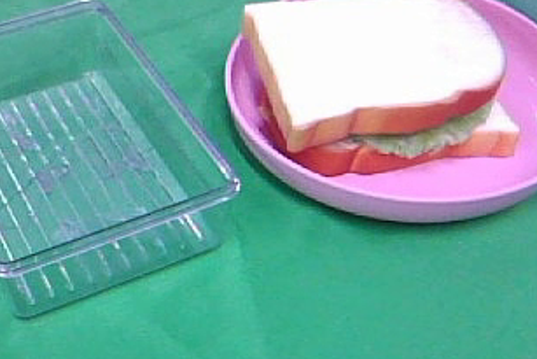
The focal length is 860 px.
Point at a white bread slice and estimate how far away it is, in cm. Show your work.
Position in the image: (389, 62)
Edges: (263, 79), (498, 40)
Span in pixels = √((498 - 263)² + (79 - 40)²) = 238 px
Actual span ≈ 13.7 cm
Distance from the camera = focal length · actual span / span in pixels = 860 · 13.7 / 238 = 49.5 cm
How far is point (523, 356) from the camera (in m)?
0.424
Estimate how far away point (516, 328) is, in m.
0.435
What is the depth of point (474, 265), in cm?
46.2
